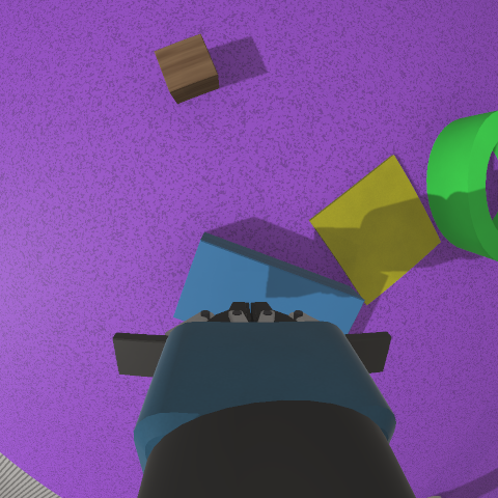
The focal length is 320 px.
Using the gripper's own axes, the move from the fingertips to the roll of tape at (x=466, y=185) is 0.137 m right, 0.074 m up and 0.006 m forward.
To grasp the tile at (x=377, y=229), the jaws have to slide right.
The tile at (x=377, y=229) lies ahead of the gripper tips, along the gripper axis, by 0.047 m.
Along the gripper's pointing direction, the block at (x=188, y=68) lies ahead of the fingertips by 0.024 m.
